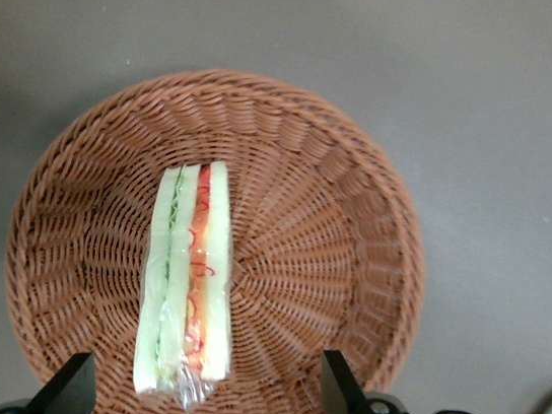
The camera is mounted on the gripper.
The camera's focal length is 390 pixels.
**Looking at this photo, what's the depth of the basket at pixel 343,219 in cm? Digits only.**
32.0

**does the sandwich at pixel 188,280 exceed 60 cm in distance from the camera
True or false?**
False.

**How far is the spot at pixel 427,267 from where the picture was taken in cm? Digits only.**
34.2

